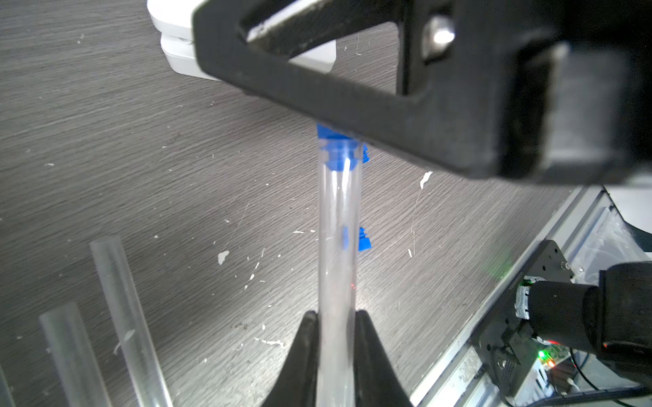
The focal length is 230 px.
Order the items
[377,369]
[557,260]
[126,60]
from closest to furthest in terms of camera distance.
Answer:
[377,369]
[126,60]
[557,260]

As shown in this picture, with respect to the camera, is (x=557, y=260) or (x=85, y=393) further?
(x=557, y=260)

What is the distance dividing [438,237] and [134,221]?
0.979 ft

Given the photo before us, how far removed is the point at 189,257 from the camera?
179 mm

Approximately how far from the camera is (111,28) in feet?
0.643

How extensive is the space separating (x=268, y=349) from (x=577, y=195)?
557 mm

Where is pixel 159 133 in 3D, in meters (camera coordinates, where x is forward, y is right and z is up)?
(0.191, -0.142, 0.050)

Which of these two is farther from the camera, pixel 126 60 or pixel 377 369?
pixel 126 60

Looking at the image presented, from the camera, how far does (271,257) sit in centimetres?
20.2

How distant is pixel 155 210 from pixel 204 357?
0.111 metres

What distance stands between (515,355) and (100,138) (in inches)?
17.58

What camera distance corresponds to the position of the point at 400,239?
25.4 centimetres

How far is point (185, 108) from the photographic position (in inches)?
7.99

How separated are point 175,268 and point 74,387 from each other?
0.080 m

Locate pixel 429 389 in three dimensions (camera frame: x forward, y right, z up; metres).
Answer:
(0.226, 0.100, -0.179)

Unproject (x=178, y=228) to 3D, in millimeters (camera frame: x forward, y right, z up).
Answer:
(181, -119, -23)

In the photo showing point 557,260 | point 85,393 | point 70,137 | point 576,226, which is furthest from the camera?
point 576,226

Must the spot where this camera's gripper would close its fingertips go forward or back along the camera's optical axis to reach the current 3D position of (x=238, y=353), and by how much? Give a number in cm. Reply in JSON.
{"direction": "forward", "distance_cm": 8.2}

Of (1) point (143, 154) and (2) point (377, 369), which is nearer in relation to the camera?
(2) point (377, 369)

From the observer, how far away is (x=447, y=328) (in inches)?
9.85

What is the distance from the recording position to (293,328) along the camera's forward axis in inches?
7.66

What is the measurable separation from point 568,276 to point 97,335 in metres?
0.531

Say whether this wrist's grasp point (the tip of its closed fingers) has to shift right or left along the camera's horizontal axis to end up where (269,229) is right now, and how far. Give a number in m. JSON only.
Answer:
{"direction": "left", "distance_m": 0.053}

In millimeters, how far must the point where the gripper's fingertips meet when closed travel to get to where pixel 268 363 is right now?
125

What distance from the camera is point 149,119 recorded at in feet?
0.625

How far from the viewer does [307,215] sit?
0.222m

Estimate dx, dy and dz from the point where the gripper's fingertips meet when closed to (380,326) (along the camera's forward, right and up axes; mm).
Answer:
(128, 50, -68)
